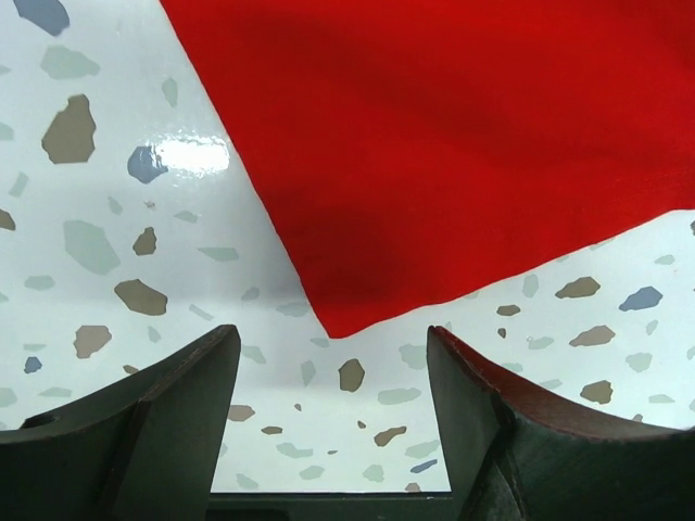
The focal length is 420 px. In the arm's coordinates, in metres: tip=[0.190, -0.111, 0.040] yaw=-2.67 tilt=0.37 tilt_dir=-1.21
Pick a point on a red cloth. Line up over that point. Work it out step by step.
Red cloth: at (432, 147)
Where the gripper would land: (330, 288)
Error right in the picture ≈ 0.038 m
Error up in the picture ≈ 0.058 m
Picture right, in the arm's axes = (cos(yaw), sin(yaw)) = (cos(-2.67), sin(-2.67)) = (-0.891, -0.454)
Picture up, in the arm's axes = (-sin(yaw), cos(yaw)) = (0.454, -0.891)
Move = error right * picture right + error up * picture up = 0.038 * (-0.891, -0.454) + 0.058 * (0.454, -0.891) = (-0.008, -0.069) m
Goal = tip + move = (0.190, -0.111) + (-0.008, -0.069) = (0.182, -0.180) m
Distance to move = sqrt((-0.008)^2 + (-0.069)^2) = 0.069 m
Lined up to begin with (within 0.02 m)? 0.069 >= 0.02, so no
